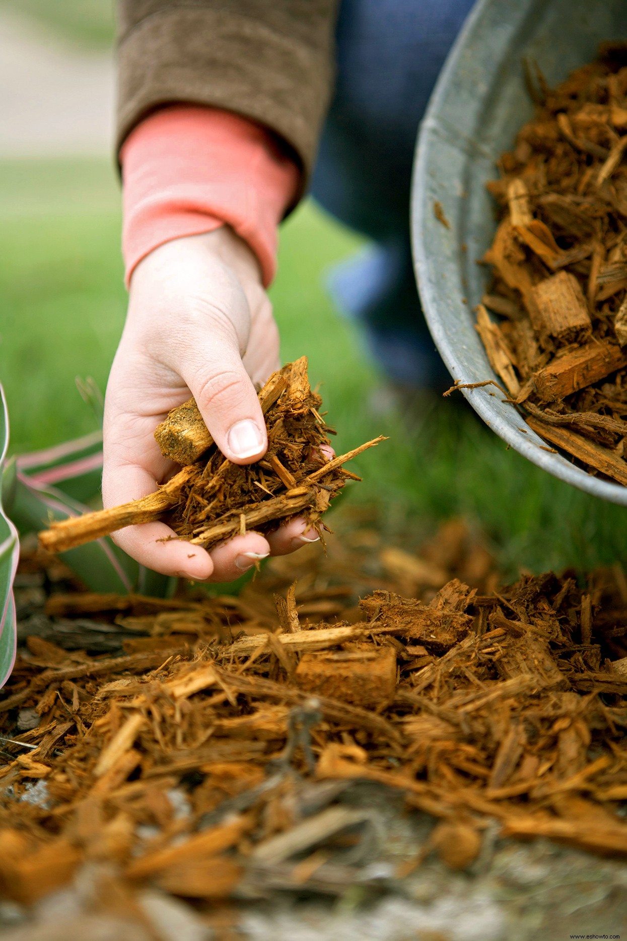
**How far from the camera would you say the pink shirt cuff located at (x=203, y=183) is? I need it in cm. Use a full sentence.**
Seen from the camera, the pink shirt cuff located at (x=203, y=183) lies at a depth of 44.9 cm.

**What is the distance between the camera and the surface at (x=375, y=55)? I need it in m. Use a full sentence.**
The distance between the lens and the surface at (x=375, y=55) is 0.622 m.

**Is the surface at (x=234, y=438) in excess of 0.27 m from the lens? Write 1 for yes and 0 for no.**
1

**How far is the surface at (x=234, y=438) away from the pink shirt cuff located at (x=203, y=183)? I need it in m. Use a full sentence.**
As the crow flies, the surface at (x=234, y=438) to the pink shirt cuff located at (x=203, y=183) is 0.144 m.

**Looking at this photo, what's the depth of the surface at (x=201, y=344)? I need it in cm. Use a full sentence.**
The surface at (x=201, y=344) lies at roughly 37.8 cm from the camera.

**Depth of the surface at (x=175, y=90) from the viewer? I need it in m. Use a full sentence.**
The depth of the surface at (x=175, y=90) is 0.458 m.

